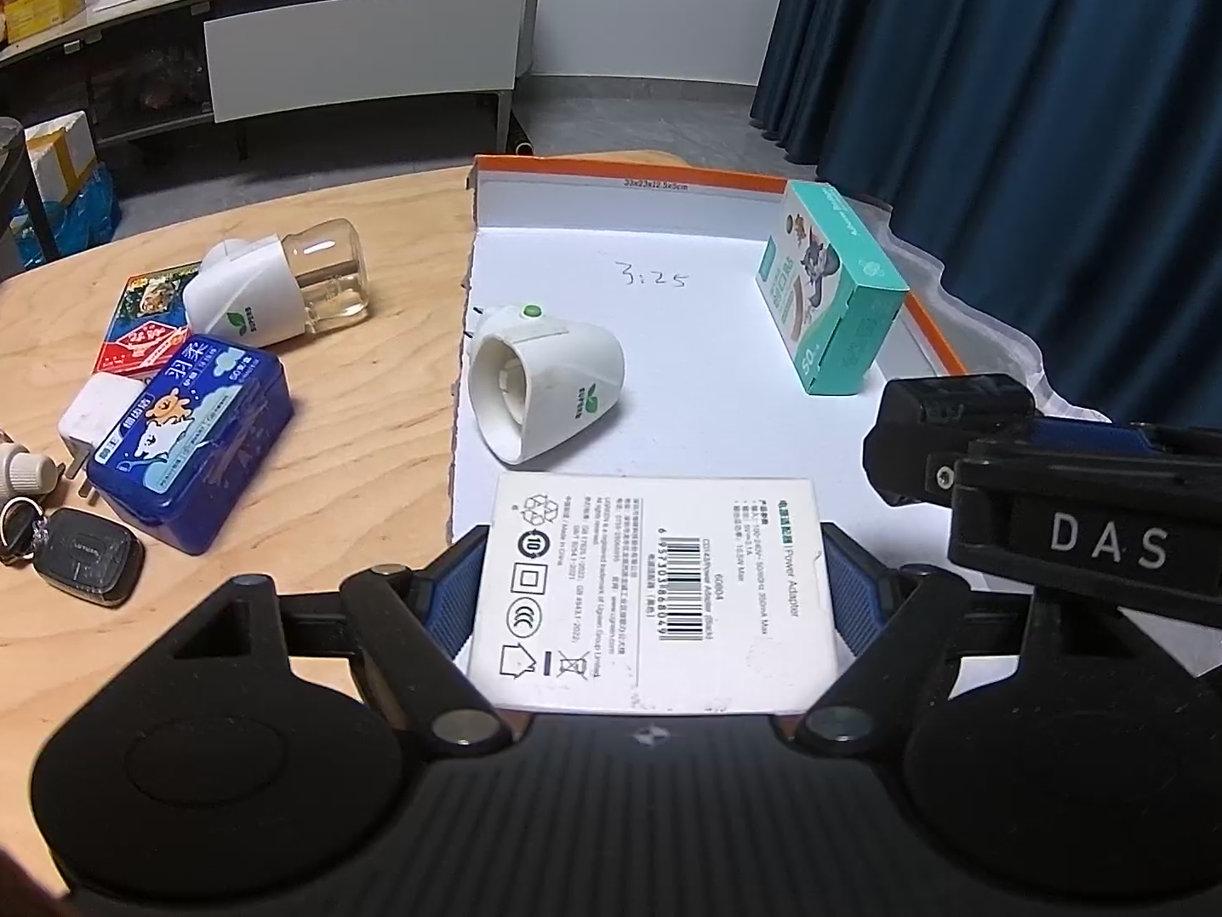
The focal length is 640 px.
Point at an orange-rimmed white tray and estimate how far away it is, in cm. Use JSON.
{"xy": [702, 182], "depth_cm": 36.8}
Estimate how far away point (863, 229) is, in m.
0.296
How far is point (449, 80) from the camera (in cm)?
101.5
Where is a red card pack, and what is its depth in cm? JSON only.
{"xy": [145, 329], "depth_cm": 23.6}
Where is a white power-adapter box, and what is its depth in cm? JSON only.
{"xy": [649, 602], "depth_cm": 12.1}
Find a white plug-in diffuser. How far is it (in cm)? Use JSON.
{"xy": [543, 390], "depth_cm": 21.8}
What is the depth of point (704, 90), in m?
1.640
